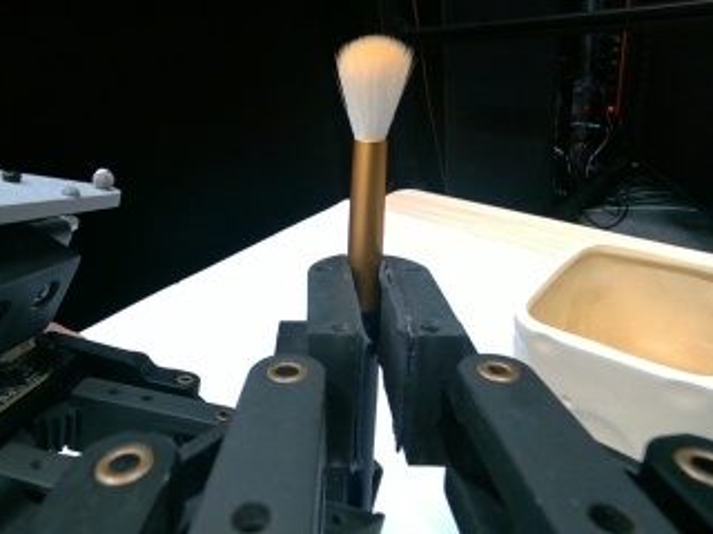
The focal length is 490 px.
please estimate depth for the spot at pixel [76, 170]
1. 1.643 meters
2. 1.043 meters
2.
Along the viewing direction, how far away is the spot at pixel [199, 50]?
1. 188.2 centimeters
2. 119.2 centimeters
2.
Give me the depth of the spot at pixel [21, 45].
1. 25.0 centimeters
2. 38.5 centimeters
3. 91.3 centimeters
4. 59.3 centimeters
3.
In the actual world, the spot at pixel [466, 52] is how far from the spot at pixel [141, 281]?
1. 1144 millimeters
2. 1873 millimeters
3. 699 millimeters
1.
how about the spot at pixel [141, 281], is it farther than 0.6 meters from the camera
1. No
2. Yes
2.
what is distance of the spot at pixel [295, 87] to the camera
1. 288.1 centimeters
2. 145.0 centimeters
2.
